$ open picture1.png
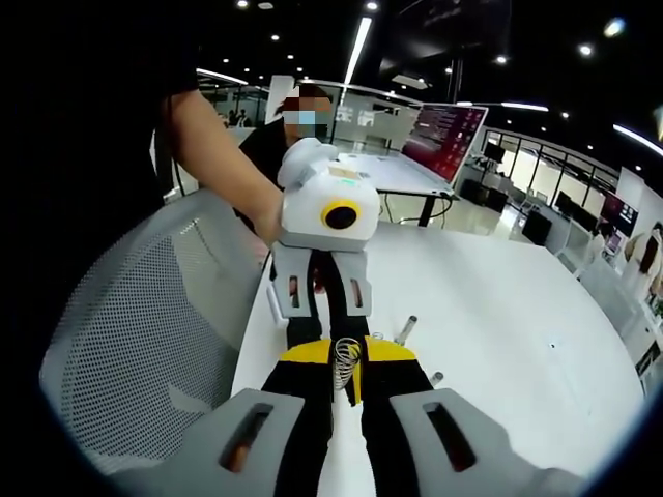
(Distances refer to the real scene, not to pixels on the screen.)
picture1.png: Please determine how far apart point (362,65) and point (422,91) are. 172.9 cm
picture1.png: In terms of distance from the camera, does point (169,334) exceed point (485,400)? no
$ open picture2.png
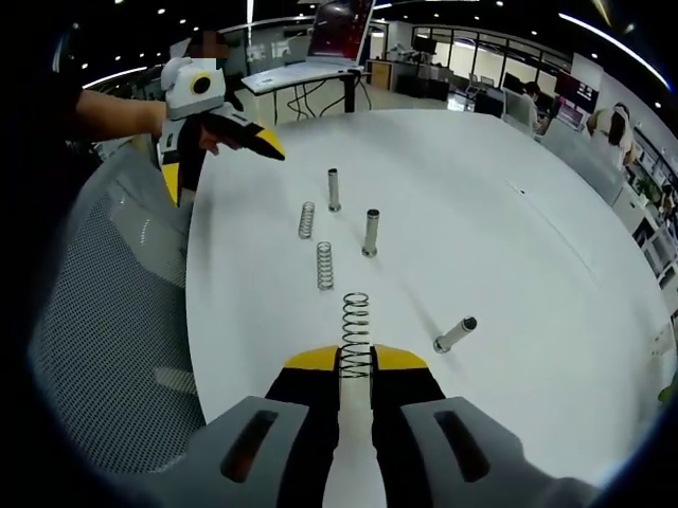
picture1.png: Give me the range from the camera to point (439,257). 51.3 cm
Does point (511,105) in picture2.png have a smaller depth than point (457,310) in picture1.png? no
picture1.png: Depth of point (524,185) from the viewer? 404.4 cm
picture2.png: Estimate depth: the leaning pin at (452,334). 15.0 cm
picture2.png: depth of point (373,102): 347.6 cm
